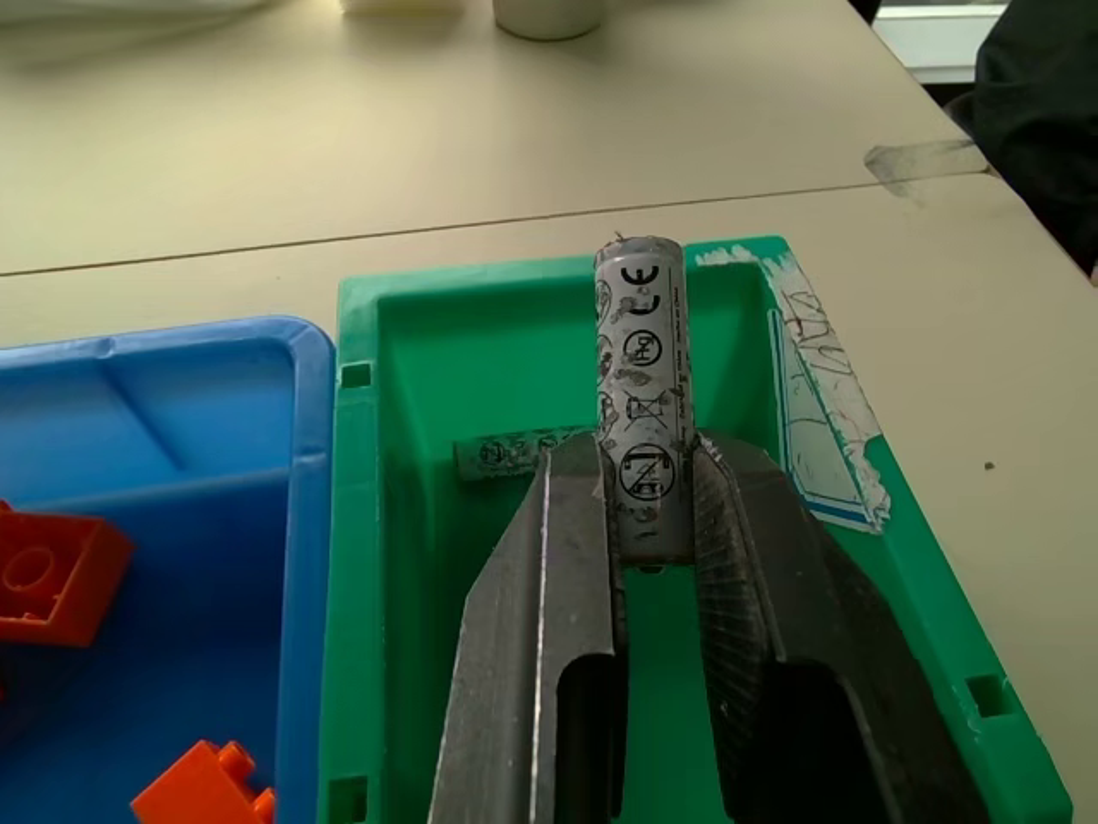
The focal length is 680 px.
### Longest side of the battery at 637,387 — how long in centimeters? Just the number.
4.7

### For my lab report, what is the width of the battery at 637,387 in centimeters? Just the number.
1.3

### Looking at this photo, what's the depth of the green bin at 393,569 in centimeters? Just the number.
13.9

